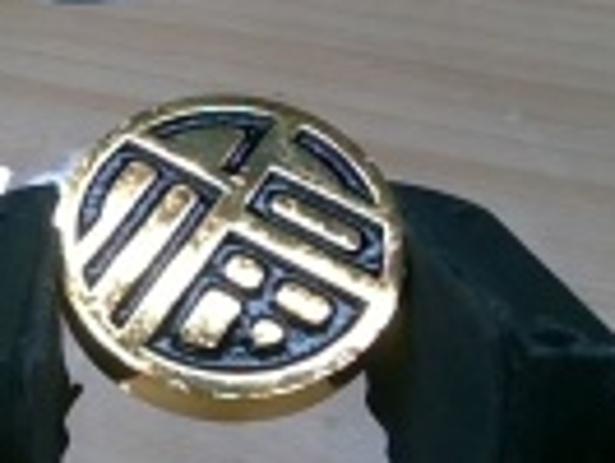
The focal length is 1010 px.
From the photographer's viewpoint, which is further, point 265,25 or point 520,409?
point 265,25

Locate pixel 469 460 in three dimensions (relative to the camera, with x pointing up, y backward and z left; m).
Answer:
(-0.017, -0.081, -0.012)

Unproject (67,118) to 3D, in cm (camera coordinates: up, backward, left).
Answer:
(3.2, -27.4, 6.8)

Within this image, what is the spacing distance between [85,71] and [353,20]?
3.19 inches

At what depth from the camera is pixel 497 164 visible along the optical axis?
275mm

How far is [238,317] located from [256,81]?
0.205m

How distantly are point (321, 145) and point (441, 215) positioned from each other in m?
0.013

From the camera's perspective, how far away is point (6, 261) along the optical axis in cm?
8.3

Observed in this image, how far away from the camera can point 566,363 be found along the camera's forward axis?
7.4 centimetres

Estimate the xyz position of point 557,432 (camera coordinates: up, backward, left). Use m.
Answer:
(-0.014, -0.076, -0.017)

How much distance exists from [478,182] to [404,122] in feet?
0.087

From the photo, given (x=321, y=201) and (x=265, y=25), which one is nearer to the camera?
(x=321, y=201)

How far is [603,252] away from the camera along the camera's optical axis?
0.260 m

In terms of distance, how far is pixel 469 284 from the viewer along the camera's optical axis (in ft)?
0.271

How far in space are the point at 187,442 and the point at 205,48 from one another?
122 millimetres

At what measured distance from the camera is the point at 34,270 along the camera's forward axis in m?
0.081

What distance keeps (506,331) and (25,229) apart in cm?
4.2

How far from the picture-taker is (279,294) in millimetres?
89

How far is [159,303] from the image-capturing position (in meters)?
0.088

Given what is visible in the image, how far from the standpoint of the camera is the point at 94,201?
0.092 meters
